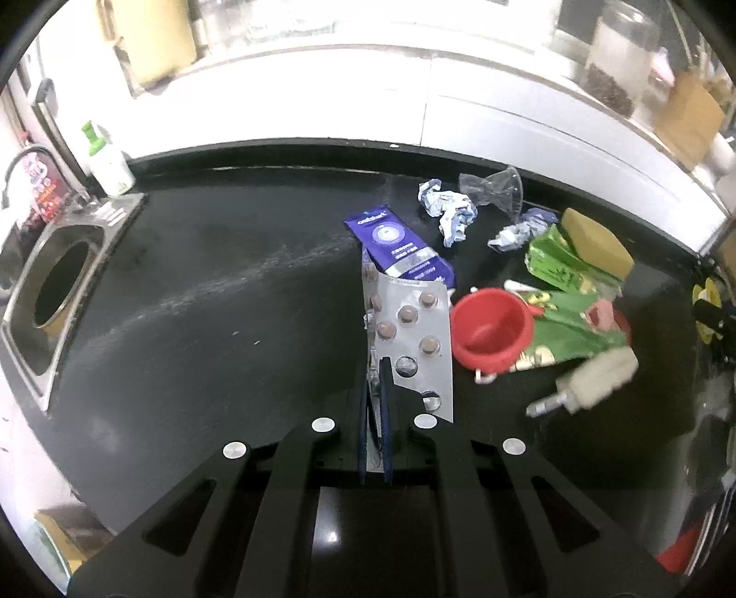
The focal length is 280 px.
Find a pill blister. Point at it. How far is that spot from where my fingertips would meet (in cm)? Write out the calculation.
Where the fingertips would meet: at (368, 372), depth: about 13.1 cm
Pill blister: at (407, 314), depth: about 15.6 cm
Ahead = object depth - fingertip depth = 15.6 - 13.1 = 2.5 cm
Right of the fingertips: about 2.2 cm
Down from the fingertips: about -2.6 cm
Distance = sqrt(ahead^2 + right^2 + down^2) = sqrt(2.5^2 + 2.2^2 + (-2.6)^2) = 4.2 cm
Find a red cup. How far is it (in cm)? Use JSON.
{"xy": [491, 324], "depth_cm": 21.8}
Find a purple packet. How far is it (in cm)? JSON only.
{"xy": [394, 245], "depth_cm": 27.2}
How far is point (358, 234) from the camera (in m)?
0.288
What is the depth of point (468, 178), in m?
0.289
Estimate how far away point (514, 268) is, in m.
0.278
